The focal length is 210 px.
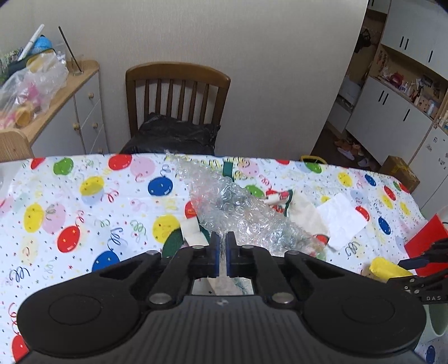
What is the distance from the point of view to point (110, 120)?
89.8cm

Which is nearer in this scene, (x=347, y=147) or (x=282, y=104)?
(x=282, y=104)

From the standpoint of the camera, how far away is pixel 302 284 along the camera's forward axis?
0.07 m

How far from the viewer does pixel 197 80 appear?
2.678 ft

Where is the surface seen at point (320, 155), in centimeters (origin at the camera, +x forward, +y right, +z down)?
(202.8, 103.7, -34.0)

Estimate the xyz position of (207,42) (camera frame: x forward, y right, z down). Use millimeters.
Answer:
(751, -64, -623)

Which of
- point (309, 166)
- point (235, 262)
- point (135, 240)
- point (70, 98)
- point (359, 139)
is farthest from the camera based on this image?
point (359, 139)

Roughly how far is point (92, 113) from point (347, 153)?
2457 mm

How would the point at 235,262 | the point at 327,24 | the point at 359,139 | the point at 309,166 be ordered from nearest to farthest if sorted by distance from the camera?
the point at 235,262 < the point at 309,166 < the point at 327,24 < the point at 359,139

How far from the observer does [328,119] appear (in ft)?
8.62

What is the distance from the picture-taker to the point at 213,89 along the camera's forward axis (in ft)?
2.81

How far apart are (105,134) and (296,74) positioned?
1.04 meters

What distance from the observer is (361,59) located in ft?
6.58

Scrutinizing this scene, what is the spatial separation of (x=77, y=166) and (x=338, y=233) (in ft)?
1.51

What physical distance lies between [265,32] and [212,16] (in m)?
0.25

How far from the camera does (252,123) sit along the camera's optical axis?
1111 mm

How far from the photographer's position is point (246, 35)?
75.3 centimetres

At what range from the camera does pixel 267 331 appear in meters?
0.04

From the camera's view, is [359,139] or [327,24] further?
[359,139]

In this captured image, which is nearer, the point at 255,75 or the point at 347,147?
the point at 255,75

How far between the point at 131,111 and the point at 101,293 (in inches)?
38.08

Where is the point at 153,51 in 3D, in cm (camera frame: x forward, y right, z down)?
(72.3, -29.1, -57.8)

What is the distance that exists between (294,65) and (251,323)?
1.13 metres
